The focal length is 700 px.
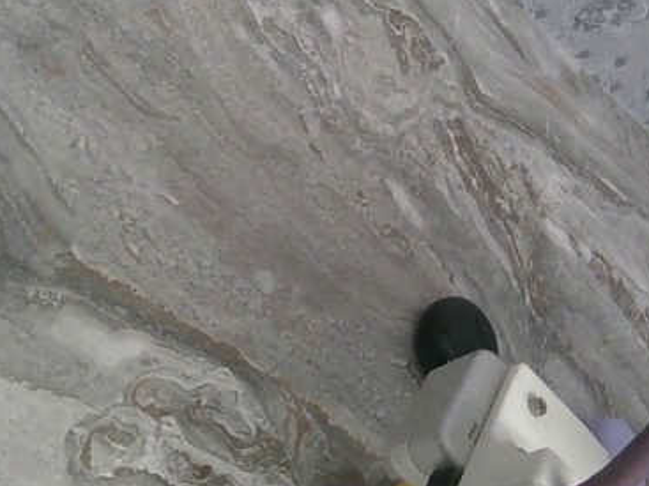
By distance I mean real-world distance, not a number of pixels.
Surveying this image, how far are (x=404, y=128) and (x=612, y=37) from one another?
0.305 meters

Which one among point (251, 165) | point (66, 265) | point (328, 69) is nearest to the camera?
point (66, 265)

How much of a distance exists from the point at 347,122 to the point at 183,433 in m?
0.192

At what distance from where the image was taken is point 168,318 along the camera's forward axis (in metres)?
0.259

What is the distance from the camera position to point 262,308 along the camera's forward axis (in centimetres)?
29.1

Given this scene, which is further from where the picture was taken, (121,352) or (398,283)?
(398,283)

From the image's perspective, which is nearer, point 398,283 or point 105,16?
point 105,16

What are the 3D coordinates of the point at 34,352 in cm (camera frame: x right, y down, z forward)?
(-9.5, 3.6, 22.1)

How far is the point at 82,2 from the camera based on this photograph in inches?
10.97

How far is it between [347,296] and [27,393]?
156 millimetres

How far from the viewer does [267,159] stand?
12.68 inches

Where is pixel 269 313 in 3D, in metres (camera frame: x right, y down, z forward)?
(-0.024, 0.030, 0.293)

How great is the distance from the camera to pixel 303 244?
12.59 inches

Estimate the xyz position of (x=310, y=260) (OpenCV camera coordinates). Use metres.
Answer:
(-0.007, 0.008, 0.319)

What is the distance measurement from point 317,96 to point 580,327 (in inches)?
9.45

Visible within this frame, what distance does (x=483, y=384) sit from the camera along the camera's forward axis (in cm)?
19.7

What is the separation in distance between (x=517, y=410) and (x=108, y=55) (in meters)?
0.206

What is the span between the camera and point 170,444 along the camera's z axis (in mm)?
243

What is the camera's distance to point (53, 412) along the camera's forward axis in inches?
8.61

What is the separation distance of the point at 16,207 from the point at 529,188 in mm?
350

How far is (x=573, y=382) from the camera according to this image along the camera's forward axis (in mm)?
440

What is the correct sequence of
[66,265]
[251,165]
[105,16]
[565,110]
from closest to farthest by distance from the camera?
[66,265] → [105,16] → [251,165] → [565,110]

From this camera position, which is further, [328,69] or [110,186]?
[328,69]
